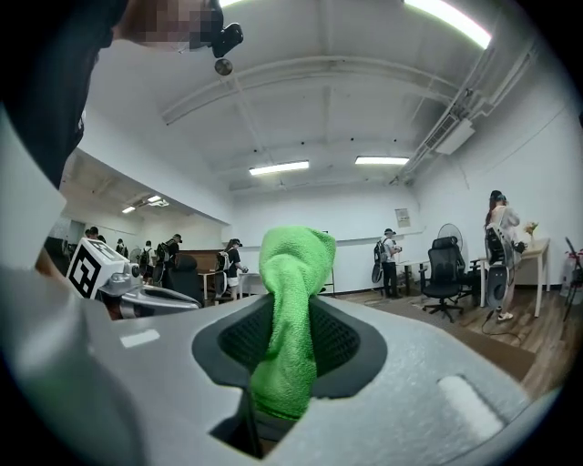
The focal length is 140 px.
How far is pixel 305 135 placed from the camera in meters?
2.39

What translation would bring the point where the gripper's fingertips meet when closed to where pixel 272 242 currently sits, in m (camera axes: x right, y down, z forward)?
(-0.009, -0.040, 0.011)

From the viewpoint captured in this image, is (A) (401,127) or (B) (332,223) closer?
(A) (401,127)

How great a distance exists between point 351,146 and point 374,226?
2.12m

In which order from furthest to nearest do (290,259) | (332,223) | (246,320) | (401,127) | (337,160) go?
(332,223) → (337,160) → (401,127) → (290,259) → (246,320)

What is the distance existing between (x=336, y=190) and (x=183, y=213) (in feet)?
17.49

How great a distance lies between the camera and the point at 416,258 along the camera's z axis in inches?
117.91

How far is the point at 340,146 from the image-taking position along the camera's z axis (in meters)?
2.62

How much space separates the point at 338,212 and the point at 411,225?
2193mm

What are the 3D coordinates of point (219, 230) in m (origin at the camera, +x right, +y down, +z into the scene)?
(-2.235, 0.118, 4.019)

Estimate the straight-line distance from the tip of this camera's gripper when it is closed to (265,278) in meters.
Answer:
0.02

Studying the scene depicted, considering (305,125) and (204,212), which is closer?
(305,125)

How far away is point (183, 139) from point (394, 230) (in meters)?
5.40

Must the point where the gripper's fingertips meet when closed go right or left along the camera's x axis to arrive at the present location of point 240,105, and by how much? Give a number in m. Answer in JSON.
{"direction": "left", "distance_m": 0.762}

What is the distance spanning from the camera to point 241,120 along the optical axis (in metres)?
1.95

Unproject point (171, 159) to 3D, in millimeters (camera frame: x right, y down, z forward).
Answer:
(-2109, -1187, 1821)

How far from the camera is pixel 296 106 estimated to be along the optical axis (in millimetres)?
1833

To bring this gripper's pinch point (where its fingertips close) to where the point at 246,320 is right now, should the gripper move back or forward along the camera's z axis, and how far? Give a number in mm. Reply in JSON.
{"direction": "back", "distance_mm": 38}

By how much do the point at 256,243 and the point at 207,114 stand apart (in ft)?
10.33

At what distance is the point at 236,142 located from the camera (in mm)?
2395

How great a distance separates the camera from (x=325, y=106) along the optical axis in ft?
5.97

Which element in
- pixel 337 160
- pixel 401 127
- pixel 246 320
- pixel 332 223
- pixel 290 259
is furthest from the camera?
pixel 332 223

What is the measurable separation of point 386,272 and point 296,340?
3.40 meters

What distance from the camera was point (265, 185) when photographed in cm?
386.1

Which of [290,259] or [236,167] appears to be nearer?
[290,259]

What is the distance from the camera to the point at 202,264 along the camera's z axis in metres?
3.85

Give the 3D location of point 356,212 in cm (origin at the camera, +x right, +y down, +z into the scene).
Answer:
(176.5, -39.2, 350.8)
